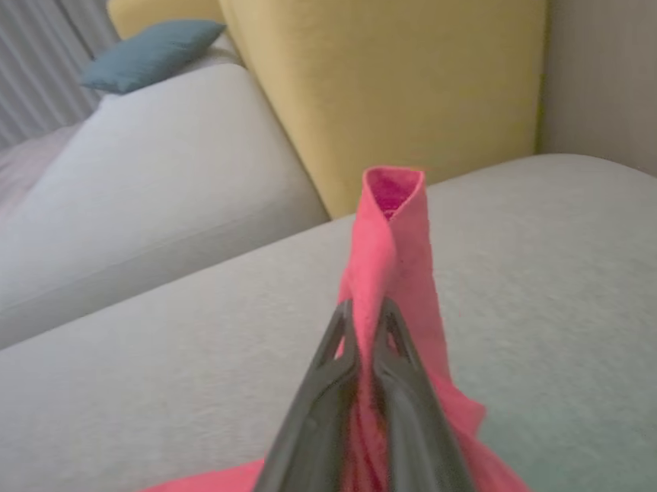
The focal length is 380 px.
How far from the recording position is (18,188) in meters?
2.22

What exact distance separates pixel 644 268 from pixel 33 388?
462 millimetres

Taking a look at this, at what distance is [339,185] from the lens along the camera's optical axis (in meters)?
0.50

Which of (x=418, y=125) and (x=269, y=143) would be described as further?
(x=269, y=143)

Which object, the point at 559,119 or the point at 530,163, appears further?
the point at 559,119

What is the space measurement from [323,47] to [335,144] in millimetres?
103

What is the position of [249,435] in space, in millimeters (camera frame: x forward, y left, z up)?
(209, 45, -108)

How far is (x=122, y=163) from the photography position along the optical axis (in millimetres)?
730

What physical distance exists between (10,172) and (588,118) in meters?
3.21

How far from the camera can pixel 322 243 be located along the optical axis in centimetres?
35.9

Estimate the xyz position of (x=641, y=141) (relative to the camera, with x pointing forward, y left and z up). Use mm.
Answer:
(384, -340, 115)

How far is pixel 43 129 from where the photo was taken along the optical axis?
10.730 feet

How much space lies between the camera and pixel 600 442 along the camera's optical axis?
15.8 cm

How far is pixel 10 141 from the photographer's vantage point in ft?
10.68

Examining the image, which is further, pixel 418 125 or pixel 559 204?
pixel 418 125

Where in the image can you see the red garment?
[393, 226]

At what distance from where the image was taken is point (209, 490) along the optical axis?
0.584ft

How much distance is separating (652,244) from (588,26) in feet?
0.94
